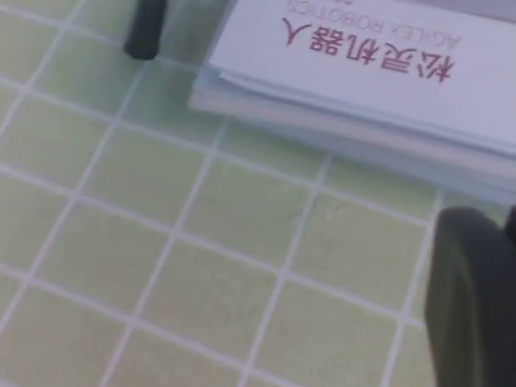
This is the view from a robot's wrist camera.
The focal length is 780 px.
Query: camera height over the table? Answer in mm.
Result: about 301 millimeters
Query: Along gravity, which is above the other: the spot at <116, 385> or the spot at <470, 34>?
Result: the spot at <470, 34>
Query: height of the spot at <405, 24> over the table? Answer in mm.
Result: about 58 millimeters
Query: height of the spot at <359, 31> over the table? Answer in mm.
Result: about 58 millimeters
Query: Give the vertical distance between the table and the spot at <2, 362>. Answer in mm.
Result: about 0 millimeters
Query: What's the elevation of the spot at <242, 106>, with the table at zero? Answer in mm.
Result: about 44 millimeters
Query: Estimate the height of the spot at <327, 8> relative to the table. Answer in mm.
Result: about 58 millimeters
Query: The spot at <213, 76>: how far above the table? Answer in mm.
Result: about 47 millimeters
